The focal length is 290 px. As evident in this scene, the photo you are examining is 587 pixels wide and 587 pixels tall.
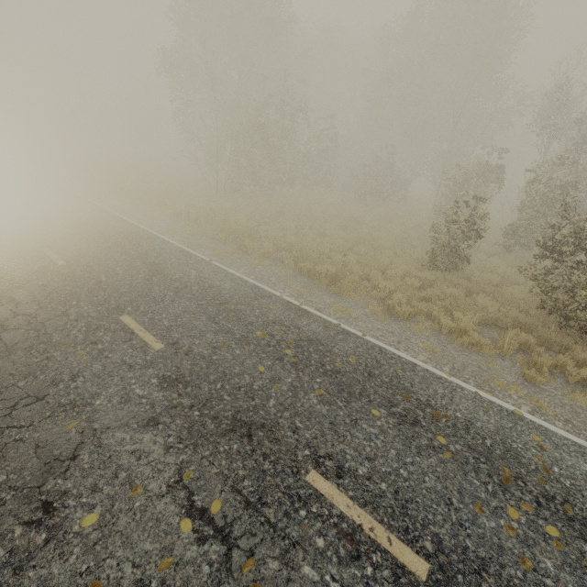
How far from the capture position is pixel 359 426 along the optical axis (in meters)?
4.53

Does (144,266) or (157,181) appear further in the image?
(157,181)

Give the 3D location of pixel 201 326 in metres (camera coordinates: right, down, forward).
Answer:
(-1.99, 0.70, 6.35)

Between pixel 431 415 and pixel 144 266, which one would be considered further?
pixel 144 266

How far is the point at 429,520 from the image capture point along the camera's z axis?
3.45m

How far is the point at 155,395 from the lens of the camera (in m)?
4.57

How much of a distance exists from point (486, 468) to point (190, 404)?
14.5 feet

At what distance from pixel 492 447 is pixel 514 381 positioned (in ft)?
8.47

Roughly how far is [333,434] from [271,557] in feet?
5.55

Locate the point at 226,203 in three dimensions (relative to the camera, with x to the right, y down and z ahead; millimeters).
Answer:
(-3973, -5324, 17297)

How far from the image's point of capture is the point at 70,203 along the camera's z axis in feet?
45.7

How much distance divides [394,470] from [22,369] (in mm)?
5940

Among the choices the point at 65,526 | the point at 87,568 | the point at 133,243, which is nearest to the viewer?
the point at 87,568

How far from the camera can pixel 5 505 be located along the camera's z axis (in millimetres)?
3146

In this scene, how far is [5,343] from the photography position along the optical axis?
5.24m

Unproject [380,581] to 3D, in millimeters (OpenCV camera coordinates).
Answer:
(857, 2852, 2902)

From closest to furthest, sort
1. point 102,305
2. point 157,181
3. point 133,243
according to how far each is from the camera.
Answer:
point 102,305
point 133,243
point 157,181

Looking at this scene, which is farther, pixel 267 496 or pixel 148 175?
pixel 148 175

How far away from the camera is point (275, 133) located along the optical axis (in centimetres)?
2023

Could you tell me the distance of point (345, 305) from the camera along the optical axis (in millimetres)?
8516
